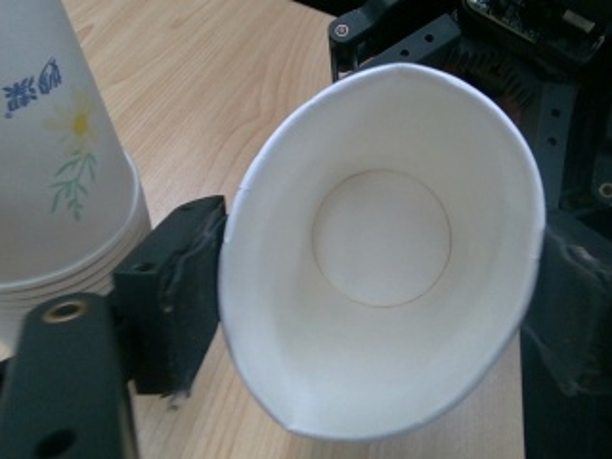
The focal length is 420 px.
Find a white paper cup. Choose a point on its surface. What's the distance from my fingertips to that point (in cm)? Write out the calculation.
Where the fingertips would meet: pixel (373, 257), depth ≈ 11.4 cm
White paper cup: pixel (381, 245), depth ≈ 11.5 cm
Forward = object depth - fingertip depth = 11.5 - 11.4 = 0.1 cm
Right of the fingertips ≈ 0.2 cm
Down from the fingertips ≈ -0.3 cm
Straight-line distance = √(forward² + right² + down²) = √(0.1² + 0.2² + (-0.3)²) = 0.4 cm
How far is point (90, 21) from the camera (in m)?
0.344
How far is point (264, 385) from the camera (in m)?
0.087
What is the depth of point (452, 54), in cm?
15.1
